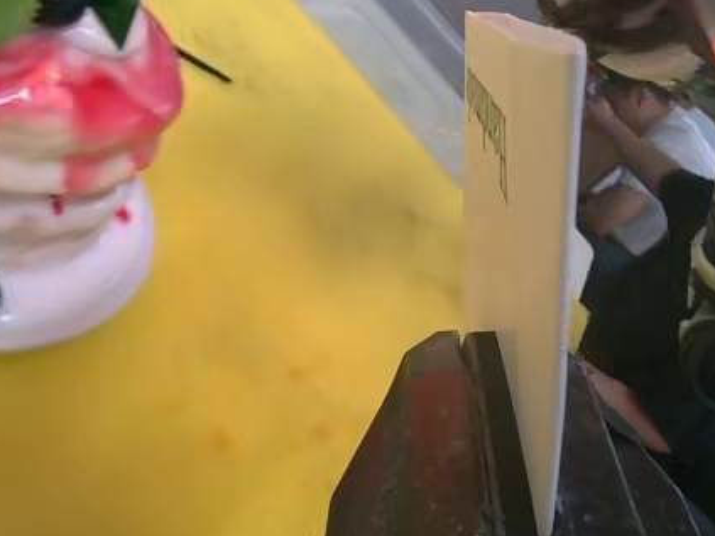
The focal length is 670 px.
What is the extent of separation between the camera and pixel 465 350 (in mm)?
78

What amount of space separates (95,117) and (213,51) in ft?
0.573

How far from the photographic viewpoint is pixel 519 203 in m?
0.067

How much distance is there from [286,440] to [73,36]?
0.117 meters

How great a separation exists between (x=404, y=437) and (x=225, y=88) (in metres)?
0.250

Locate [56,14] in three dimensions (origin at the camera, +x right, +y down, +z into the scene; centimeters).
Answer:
(-5.5, -4.6, 12.8)

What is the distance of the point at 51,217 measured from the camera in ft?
0.512

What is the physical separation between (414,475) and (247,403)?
13.8cm

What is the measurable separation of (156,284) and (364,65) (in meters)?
0.265

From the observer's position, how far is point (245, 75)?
30.9cm

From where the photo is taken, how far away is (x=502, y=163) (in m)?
0.075

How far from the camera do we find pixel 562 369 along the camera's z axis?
0.196ft

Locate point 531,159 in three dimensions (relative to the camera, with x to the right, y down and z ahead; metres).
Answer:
(0.017, -0.010, 0.063)

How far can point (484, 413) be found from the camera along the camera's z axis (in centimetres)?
6.6

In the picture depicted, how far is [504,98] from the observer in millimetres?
74

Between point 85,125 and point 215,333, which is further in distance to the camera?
point 215,333

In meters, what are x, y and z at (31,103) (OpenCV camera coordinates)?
(-0.060, -0.030, 0.129)

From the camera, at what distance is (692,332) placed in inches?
13.54

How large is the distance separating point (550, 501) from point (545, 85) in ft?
0.122
